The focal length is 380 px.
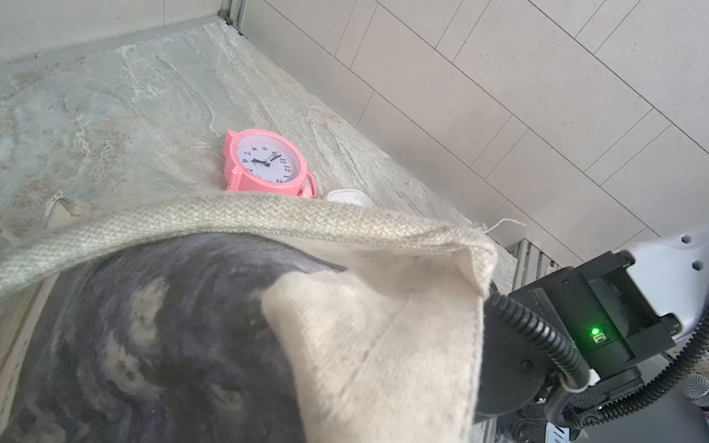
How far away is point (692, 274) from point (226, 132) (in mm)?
549

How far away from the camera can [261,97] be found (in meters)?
0.658

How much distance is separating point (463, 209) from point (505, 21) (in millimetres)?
318

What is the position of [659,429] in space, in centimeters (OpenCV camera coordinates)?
(51.1, 32.5, 57.8)

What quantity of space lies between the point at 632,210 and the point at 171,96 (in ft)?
2.482

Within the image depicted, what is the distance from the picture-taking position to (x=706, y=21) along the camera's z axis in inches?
19.55

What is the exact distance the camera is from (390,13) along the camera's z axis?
2.178 feet

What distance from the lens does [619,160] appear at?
609 mm

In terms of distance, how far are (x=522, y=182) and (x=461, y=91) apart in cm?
19.2

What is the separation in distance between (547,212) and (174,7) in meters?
0.723

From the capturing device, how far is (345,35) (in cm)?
71.4

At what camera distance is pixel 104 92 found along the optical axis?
1.705 ft

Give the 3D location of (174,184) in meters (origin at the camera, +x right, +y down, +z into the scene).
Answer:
(-0.215, -0.040, 0.481)

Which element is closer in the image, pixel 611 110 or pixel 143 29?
pixel 611 110

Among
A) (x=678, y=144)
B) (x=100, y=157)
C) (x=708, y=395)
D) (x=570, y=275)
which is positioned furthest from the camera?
(x=708, y=395)

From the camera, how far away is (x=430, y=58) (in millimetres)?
667

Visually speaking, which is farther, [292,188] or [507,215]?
[507,215]

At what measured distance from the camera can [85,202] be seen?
418 mm

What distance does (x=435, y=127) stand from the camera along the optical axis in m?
0.716

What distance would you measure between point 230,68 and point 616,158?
657mm

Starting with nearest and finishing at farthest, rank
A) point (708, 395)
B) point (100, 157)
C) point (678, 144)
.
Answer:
point (100, 157) → point (678, 144) → point (708, 395)

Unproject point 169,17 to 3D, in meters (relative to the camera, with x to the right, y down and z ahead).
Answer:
(-0.297, -0.308, 0.667)

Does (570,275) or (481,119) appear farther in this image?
(481,119)
